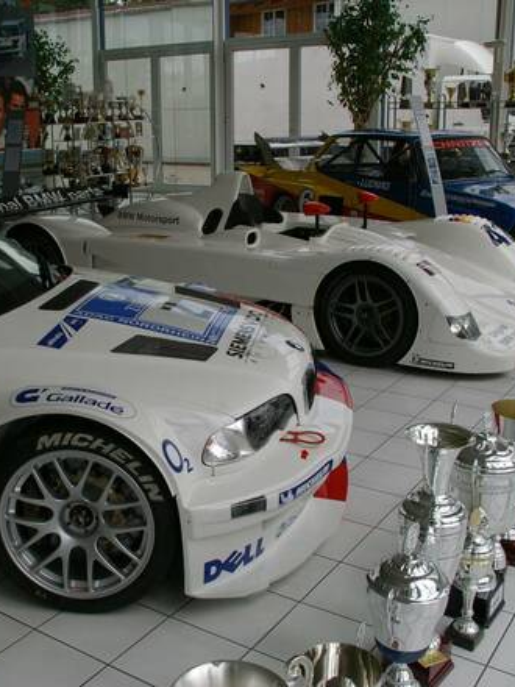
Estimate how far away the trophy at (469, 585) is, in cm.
228.9
